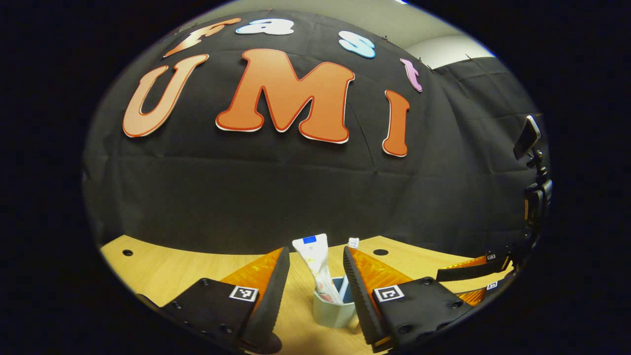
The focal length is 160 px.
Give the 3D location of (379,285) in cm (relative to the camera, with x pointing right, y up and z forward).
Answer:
(3.9, -7.3, 7.3)

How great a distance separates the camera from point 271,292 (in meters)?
0.07

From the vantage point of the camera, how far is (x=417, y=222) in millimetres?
644

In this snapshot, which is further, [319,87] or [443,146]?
[443,146]

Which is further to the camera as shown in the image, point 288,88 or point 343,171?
point 343,171

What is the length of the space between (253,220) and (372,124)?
20.52 inches

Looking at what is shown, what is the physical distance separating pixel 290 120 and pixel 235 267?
0.48 m

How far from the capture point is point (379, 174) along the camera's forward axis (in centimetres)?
55.0

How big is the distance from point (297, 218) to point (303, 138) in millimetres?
260

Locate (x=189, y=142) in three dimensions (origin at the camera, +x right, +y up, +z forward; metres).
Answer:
(-0.314, 0.112, 0.283)

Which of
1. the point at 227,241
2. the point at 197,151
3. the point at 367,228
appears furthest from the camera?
the point at 367,228

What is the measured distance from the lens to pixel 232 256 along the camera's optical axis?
15.34 inches

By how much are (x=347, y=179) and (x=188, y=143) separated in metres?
0.48

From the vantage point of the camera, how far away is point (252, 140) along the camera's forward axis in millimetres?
358

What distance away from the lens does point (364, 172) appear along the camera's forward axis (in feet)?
1.73

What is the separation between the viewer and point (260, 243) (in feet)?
1.37

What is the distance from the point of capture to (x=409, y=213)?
0.63 m

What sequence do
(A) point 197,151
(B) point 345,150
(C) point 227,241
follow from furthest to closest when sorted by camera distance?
(B) point 345,150, (C) point 227,241, (A) point 197,151

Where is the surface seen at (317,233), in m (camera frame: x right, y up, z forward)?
(0.003, -0.193, 0.492)

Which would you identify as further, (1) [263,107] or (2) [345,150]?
(2) [345,150]

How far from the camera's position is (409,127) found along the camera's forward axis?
58.1 centimetres

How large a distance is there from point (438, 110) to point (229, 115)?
1024 mm

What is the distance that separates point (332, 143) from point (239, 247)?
44.9cm
